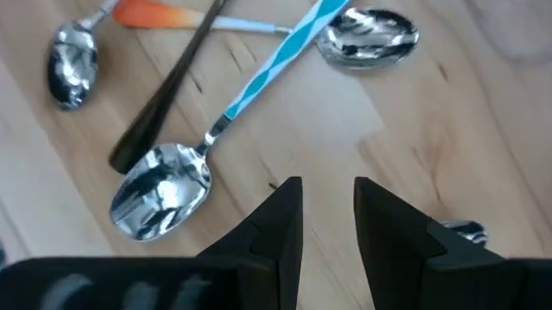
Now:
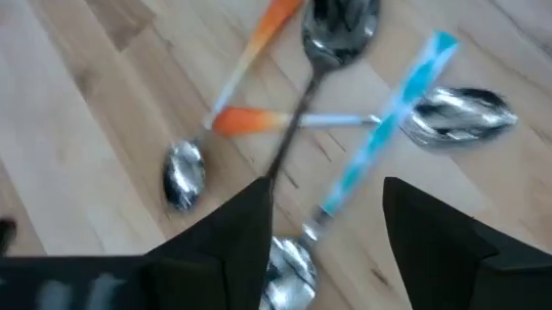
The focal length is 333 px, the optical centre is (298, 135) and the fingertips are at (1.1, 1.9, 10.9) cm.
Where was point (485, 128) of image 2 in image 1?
[389, 47]
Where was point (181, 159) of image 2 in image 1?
[70, 45]
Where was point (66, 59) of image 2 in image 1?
out of view
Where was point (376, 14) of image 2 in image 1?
out of view
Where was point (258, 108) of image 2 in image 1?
[169, 4]
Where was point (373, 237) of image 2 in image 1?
[272, 148]
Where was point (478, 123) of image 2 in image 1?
[384, 42]
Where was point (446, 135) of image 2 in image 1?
[352, 52]
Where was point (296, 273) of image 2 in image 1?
[188, 174]
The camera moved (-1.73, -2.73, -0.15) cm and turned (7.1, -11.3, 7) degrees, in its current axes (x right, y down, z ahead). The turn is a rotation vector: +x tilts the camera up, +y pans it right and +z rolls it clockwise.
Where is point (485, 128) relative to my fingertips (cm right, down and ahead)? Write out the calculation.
In image 1: (389, 47)
Lens distortion: small
With the camera's turn undone = (389, 47) rotated by (-7.1, 11.3, -7) degrees = (451, 70)
Disparity in y = 70 − 128 = -58 px
Pixels from centre = 70 − 135 = -65 px
Depth = (focal length × move down − pixels from centre × move ahead) / disparity = (333 × (-2.73) − (-65) × (-0.15)) / (-58) = (-909.09 − 9.75) / (-58) = -918.84 / (-58) = 15.8 cm
Right of the camera = (x − centre x) × depth / focal length = (485 − 298) × 15.8 / 333 = 8.9 cm
Down from the camera = (y − centre y) × depth / focal length = (128 − 135) × 15.8 / 333 = -0.3 cm
Offset = (right, down, depth) − fingertips = (8.9, -0.3, 15.8) − (1.1, 1.9, 10.9) = (7.8, -2.2, 4.9) cm
Between the fingers? no
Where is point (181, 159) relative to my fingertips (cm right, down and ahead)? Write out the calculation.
In image 1: (70, 45)
Lens distortion: small
With the camera's turn undone = (70, 45) rotated by (-7.1, 11.3, -7) degrees = (154, 116)
Disparity in y = 116 − 159 = -43 px
Pixels from centre = 116 − 135 = -19 px
Depth = (focal length × move down − pixels from centre × move ahead) / disparity = (333 × (-2.73) − (-19) × (-0.15)) / (-43) = (-909.09 − 2.85) / (-43) = -911.94 / (-43) = 21.2 cm
Right of the camera = (x − centre x) × depth / focal length = (181 − 298) × 21.2 / 333 = -7.4 cm
Down from the camera = (y − centre y) × depth / focal length = (159 − 135) × 21.2 / 333 = 1.5 cm
Offset = (right, down, depth) − fingertips = (-7.4, 1.5, 21.2) − (1.1, 1.9, 10.9) = (-8.5, -0.4, 10.3) cm
Between the fingers? no
